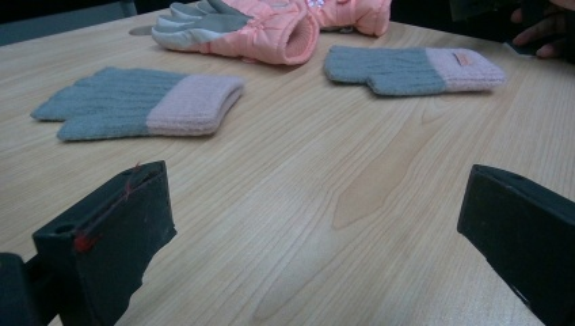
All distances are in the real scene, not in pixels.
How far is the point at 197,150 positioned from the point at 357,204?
0.11m

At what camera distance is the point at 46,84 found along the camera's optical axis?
285mm

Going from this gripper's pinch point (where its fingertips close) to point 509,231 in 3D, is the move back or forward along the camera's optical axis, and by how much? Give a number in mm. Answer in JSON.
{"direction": "back", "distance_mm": 41}

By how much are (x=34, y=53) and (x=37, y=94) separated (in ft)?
0.42

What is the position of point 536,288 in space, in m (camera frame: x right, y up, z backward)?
(0.057, -0.028, -0.067)

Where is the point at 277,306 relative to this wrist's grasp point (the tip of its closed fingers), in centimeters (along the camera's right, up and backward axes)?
(-1.4, -5.3, -1.0)

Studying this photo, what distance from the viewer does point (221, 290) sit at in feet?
0.42

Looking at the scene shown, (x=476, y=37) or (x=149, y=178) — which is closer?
(x=149, y=178)

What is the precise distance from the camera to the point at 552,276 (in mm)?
62

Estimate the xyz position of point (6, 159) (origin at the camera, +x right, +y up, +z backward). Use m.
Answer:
(-0.190, 0.003, -0.198)

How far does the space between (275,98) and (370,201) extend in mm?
134

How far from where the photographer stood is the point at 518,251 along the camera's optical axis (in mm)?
70

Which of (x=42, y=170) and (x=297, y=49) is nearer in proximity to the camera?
(x=42, y=170)

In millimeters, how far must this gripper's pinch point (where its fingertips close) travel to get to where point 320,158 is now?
85

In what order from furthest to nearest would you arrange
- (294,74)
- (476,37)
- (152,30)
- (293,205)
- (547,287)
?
(476,37)
(152,30)
(294,74)
(293,205)
(547,287)

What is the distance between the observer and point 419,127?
22.5 cm

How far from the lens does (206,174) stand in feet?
0.61

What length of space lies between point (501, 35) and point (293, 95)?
0.31 m

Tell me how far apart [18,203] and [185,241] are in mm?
106

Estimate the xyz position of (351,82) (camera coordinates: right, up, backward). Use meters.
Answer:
(0.062, 0.078, -0.282)

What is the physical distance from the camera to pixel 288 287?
130 mm

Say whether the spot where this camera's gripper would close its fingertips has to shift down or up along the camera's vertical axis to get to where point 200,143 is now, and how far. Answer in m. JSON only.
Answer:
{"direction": "up", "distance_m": 0.022}

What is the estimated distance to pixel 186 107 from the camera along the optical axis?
219 millimetres

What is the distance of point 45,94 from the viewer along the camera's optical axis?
270mm

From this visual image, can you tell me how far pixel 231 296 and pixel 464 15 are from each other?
39.4cm

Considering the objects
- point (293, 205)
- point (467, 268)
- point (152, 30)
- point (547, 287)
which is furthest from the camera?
point (152, 30)
